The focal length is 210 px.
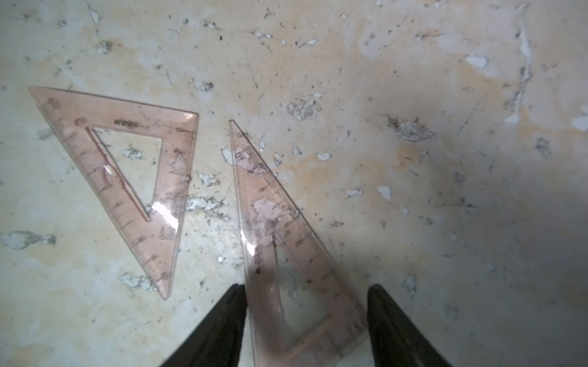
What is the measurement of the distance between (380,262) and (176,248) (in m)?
0.102

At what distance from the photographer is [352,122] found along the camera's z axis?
10.2cm

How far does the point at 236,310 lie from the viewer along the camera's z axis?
8.9 centimetres

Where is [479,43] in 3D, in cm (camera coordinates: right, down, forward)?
(8.7, -6.3, 10.2)

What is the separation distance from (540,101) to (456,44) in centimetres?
5.0

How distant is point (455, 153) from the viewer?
0.102m

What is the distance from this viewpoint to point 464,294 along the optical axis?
0.102 metres

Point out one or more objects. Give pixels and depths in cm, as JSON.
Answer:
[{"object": "narrow triangle", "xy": [270, 222], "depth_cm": 10.2}]

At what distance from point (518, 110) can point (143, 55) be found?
19.0 cm

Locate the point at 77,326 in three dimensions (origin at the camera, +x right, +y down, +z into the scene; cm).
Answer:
(-11.3, 6.9, 10.3)

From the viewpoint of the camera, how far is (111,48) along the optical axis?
0.104m

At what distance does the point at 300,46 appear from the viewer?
0.337 feet

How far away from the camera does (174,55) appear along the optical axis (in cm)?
10.4

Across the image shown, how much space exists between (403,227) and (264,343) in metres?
0.087

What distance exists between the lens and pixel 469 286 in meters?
0.102
